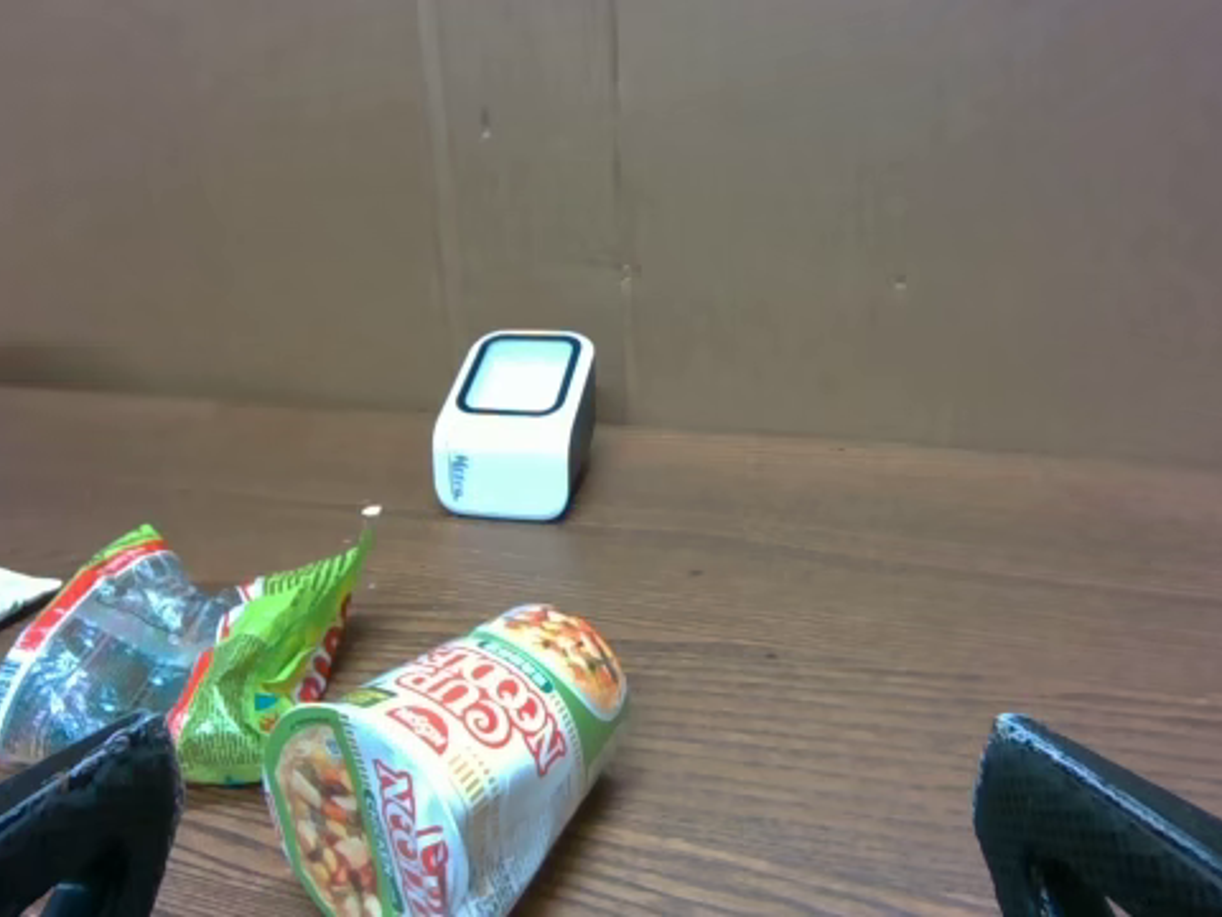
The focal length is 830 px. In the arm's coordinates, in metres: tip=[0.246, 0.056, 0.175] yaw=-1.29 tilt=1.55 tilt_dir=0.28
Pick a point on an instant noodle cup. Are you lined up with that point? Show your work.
Instant noodle cup: at (431, 775)
Where the gripper would land if it went straight down: below the picture
Gap right in the picture: about -0.045 m
Gap up in the picture: about 0.098 m
Picture right, in the arm's axes = (cos(yaw), sin(yaw)) = (cos(-1.29), sin(-1.29)) = (0.277, -0.961)
Picture up, in the arm's axes = (-sin(yaw), cos(yaw)) = (0.961, 0.277)
Move = gap right * picture right + gap up * picture up = -0.045 * (0.277, -0.961) + 0.098 * (0.961, 0.277) = (0.082, 0.070) m
New position = tip + move = (0.246, 0.056) + (0.082, 0.070) = (0.328, 0.126) m
Length of the move = sqrt(0.082^2 + 0.070^2) = 0.108 m
Lined up (within 0.02 m)? 0.108 >= 0.02, so no
